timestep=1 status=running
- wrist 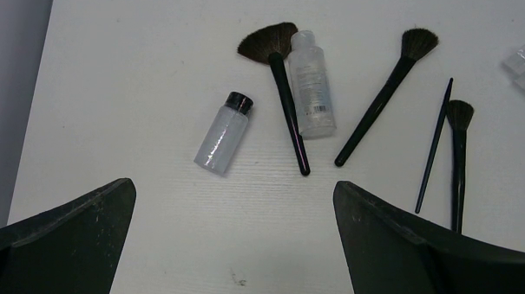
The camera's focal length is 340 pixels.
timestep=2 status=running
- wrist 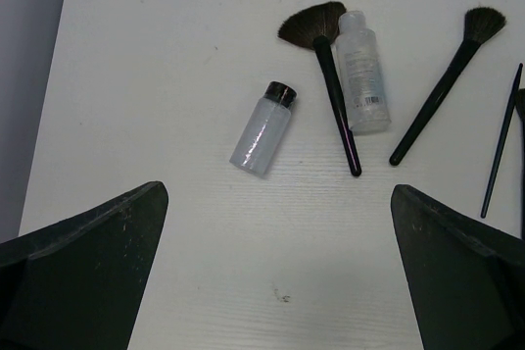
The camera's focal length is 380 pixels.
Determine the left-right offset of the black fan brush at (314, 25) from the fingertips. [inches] Seen from the wrist camera, the black fan brush at (314, 25) is offset from the fingertips by 1.0in to the right.
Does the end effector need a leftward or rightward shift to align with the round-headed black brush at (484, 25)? Relative to the end effector, the round-headed black brush at (484, 25) falls on the right.
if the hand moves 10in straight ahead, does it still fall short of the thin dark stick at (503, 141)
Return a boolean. False
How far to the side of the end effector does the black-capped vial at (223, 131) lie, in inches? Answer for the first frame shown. The left/right displacement of the black-capped vial at (223, 131) relative to the tool tip is 0.8in to the left.
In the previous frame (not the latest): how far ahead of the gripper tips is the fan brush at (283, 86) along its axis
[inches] Depth-wise, along the approach, the fan brush at (283, 86) lies in front of the fingers by 8.7in.
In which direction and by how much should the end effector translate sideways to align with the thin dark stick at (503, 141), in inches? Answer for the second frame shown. The off-center distance of the thin dark stick at (503, 141) from the gripper centerline is 8.1in to the right.
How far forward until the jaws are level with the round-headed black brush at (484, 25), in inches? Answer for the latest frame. Ignoring sideways offset, the round-headed black brush at (484, 25) is ahead of the fingertips along the tool axis by 10.1in.
